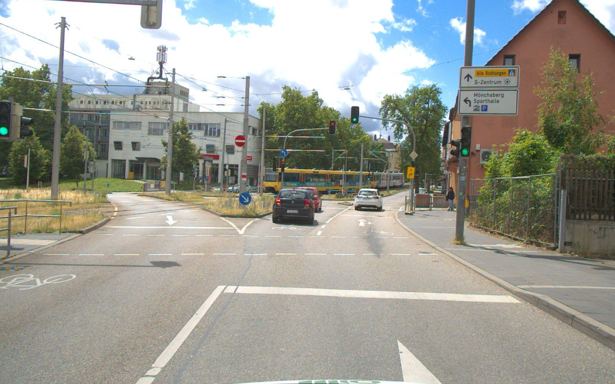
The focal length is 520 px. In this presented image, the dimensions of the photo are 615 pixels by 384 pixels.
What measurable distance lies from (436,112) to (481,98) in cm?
4368

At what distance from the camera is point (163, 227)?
17527mm

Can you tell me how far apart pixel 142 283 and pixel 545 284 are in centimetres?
639

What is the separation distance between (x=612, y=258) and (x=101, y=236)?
1344 cm

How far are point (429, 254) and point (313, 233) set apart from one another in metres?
5.47

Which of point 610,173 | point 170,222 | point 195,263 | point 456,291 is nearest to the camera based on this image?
point 456,291

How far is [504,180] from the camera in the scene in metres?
21.1

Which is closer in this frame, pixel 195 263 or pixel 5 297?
pixel 5 297

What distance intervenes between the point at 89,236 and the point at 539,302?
11.7 m

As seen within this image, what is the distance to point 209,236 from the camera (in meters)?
15.4

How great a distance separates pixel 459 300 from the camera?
7321 mm

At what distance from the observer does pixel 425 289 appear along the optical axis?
8111 mm

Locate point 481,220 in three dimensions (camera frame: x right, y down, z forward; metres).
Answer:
(6.84, 1.24, 20.90)

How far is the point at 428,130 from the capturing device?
60682 mm

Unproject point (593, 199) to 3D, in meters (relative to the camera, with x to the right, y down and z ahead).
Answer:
(7.14, 0.25, 13.17)

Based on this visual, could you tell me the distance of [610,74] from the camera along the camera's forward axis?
84.2 ft

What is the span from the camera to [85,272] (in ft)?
29.1

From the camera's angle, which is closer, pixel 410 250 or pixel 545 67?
pixel 410 250

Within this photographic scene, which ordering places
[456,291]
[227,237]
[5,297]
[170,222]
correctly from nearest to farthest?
[5,297] → [456,291] → [227,237] → [170,222]

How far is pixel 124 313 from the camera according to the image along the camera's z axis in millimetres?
6191

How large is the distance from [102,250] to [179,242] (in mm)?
2304

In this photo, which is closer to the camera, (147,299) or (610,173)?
(147,299)

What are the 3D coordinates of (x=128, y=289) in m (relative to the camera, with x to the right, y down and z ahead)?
(-2.71, 1.41, 7.61)
